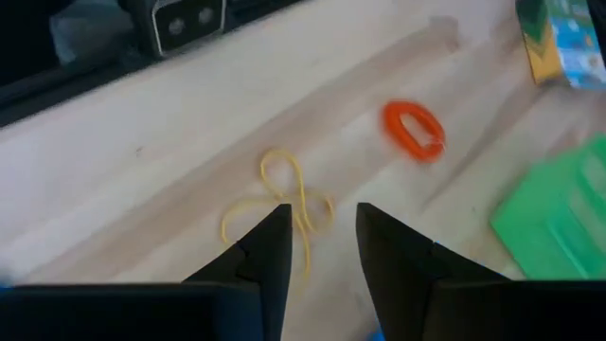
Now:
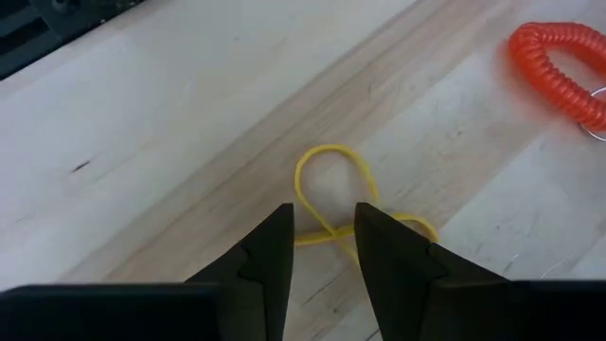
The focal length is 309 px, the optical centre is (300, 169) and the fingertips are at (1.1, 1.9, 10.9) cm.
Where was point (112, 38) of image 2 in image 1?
[160, 74]
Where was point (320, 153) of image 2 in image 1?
[275, 156]
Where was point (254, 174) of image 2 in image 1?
[237, 165]
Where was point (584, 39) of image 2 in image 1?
[419, 112]
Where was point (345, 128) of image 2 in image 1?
[291, 144]
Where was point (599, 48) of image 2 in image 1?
[426, 118]
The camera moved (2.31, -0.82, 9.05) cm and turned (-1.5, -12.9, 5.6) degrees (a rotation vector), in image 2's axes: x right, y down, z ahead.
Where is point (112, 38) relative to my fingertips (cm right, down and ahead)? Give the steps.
Match in image 1: (160, 74)
Lens distortion: small
Corrected for the turn = (160, 74) rotated by (1.5, 12.9, -5.6) degrees = (228, 82)
Shift in x = 228 - 112 = 116 px
Pixels from centre = 228 - 300 = -72 px
Depth = (focal length * move right - pixels from centre * move ahead) / shift = (309 * 2.31 - (-72) * 9.05) / 116 = (713.79 - (-651.6)) / 116 = 1365.39 / 116 = 11.8 cm
Right of the camera ≈ -7.3 cm
Down from the camera ≈ -5.1 cm
From the fingertips = (right, down, depth) - fingertips = (-7.3, -5.1, 11.8) - (1.1, 1.9, 10.9) = (-8.4, -7.0, 0.9) cm
Would closing now pinch that exact spot? no
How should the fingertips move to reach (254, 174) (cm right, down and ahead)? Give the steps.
Match in image 1: (237, 165)
Lens distortion: small
Corrected for the turn = (237, 165) rotated by (1.5, 12.9, -5.6) degrees = (307, 160)
Shift in x = 307 - 254 = 53 px
Pixels from centre = 307 - 300 = 7 px
Depth = (focal length * move right - pixels from centre * move ahead) / shift = (309 * 2.31 - 7 * 9.05) / 53 = (713.79 - 63.35) / 53 = 650.44 / 53 = 12.3 cm
Right of the camera = (x - centre x) * depth / focal length = (254 - 300) * 12.3 / 309 = -1.8 cm
Down from the camera = (y - centre y) * depth / focal length = (174 - 169) * 12.3 / 309 = 0.2 cm
From the fingertips = (right, down, depth) - fingertips = (-1.8, 0.2, 12.3) - (1.1, 1.9, 10.9) = (-2.9, -1.7, 1.4) cm
Would closing now pinch that exact spot? no
